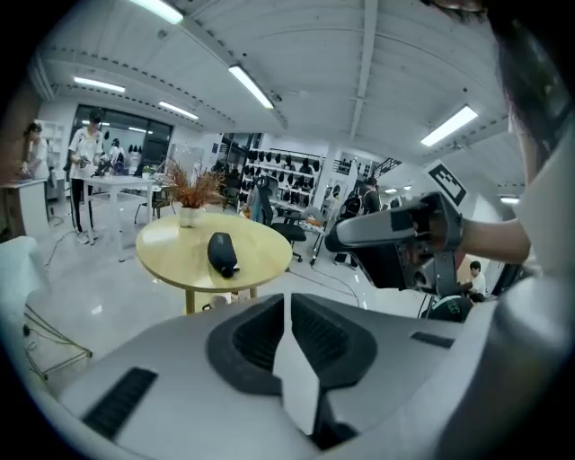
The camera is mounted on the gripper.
nearer the camera? the surface at (x=181, y=182) or the surface at (x=410, y=220)
Format: JSON
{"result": "surface at (x=410, y=220)"}
Depth reading at the surface at (x=297, y=244)? I need it in cm. A rough figure will do. Format: JSON
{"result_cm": 257}
Is it the case that the surface at (x=235, y=118) is closer to the camera than the surface at (x=326, y=116)? Format: JSON
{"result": false}
What depth would a depth sensor at the camera report for the surface at (x=329, y=158)? I need it in cm. A rough figure will do. Format: JSON
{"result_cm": 320}
Let me check the distance from the surface at (x=297, y=244) to the surface at (x=245, y=251). I need it in cm. A rough figure will do. Format: JSON
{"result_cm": 217}
Let me know the depth of the surface at (x=245, y=251). I need it in cm. A rough figure will do. Format: JSON
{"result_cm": 44}
Let me check the distance from the surface at (x=410, y=220) to the surface at (x=329, y=158). I need it in cm. A rough figure will do. Format: JSON
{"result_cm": 370}
